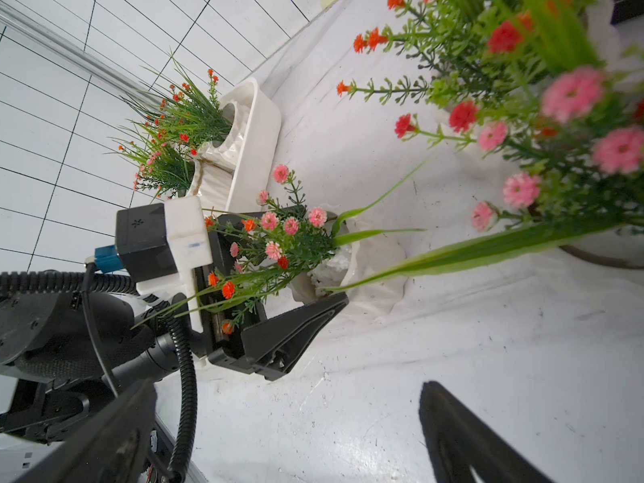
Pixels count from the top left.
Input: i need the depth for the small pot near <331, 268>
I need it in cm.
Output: 22.1 cm
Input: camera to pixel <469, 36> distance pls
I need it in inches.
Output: 5.0 in
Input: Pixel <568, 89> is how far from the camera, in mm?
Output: 73 mm
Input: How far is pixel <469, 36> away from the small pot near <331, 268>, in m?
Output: 0.150 m
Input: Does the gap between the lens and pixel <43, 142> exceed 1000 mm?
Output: no
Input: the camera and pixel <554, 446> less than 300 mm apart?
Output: yes
